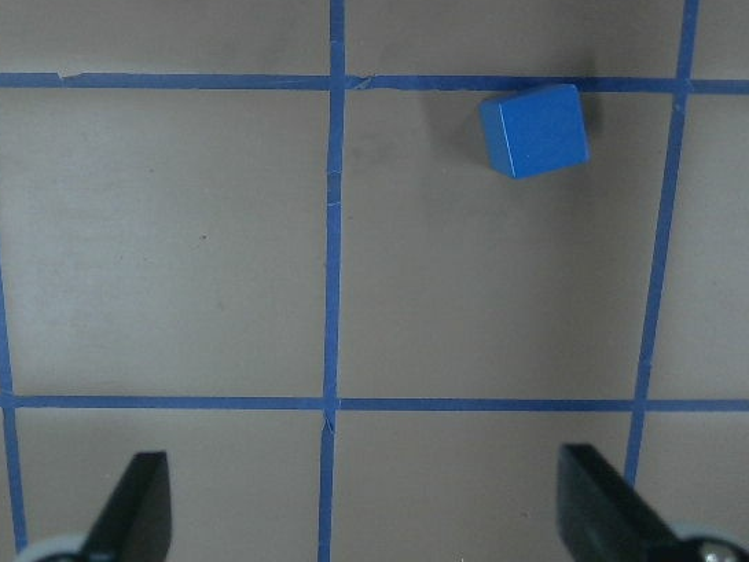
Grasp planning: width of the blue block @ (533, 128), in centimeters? 6.2 cm.
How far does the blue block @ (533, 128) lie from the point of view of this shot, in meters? 0.395 m.
